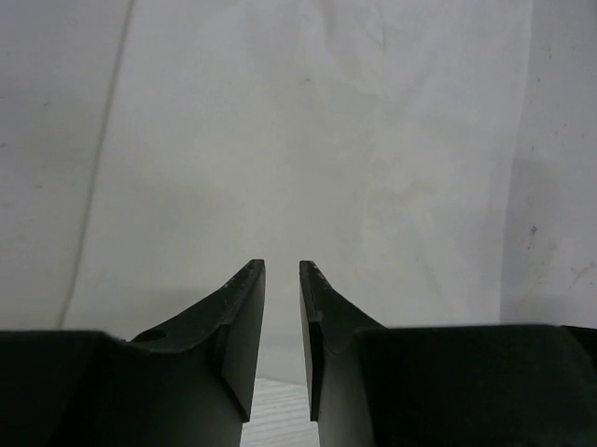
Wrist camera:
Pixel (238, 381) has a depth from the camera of 0.101 m.
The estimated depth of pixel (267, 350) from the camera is 0.222 m.
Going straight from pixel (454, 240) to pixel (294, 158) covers 0.151 m.
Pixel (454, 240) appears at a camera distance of 0.292 m.
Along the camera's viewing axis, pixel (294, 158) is 0.239 m out.
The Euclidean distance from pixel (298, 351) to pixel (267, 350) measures 0.022 m.
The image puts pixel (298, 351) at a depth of 0.231 m.
